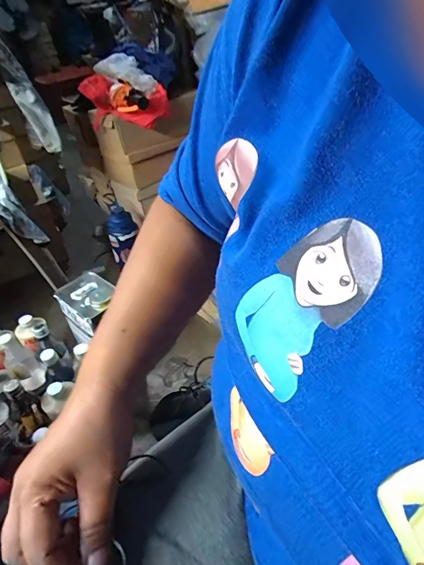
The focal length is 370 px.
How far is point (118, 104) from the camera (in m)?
0.946
